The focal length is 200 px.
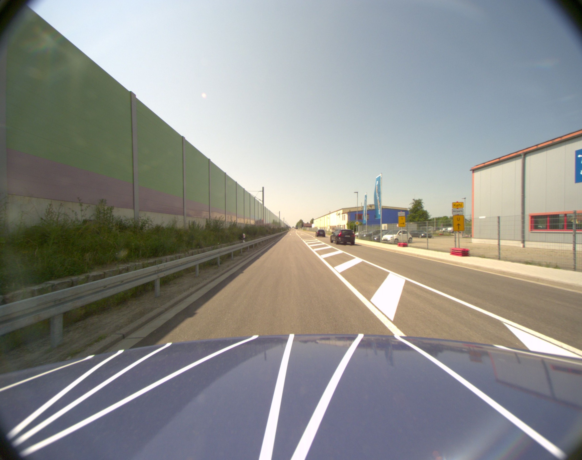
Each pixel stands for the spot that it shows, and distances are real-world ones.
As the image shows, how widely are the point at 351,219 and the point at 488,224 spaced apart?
41.1m

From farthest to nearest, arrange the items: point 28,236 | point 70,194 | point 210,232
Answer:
point 210,232 > point 70,194 > point 28,236

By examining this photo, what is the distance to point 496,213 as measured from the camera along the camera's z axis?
18.0 meters

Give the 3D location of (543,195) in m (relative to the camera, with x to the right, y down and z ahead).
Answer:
(17.98, -2.63, 14.61)

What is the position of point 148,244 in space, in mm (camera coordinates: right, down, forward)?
(-5295, 433, 7551)

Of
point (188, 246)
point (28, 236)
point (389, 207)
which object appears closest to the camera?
point (28, 236)

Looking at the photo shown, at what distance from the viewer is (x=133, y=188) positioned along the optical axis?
8.03 metres

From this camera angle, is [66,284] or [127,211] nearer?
[66,284]

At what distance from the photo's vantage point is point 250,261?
447 inches

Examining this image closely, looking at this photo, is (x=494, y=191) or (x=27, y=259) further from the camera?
(x=494, y=191)

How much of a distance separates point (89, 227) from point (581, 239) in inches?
989

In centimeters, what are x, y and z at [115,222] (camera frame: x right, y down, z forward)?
(-620, -34, 716)

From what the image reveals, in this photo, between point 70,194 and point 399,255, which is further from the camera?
point 399,255

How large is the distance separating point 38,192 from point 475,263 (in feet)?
51.2

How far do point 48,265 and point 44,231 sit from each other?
1397 millimetres

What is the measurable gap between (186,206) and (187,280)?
6.67 metres

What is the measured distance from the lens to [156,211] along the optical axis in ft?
30.7

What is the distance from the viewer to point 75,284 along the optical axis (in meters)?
4.11

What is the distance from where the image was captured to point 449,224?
1225 cm

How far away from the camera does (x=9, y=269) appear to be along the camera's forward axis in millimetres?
3781

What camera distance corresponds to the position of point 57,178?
5448 mm

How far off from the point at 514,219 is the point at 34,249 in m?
26.6

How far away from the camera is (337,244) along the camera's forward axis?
22.9m
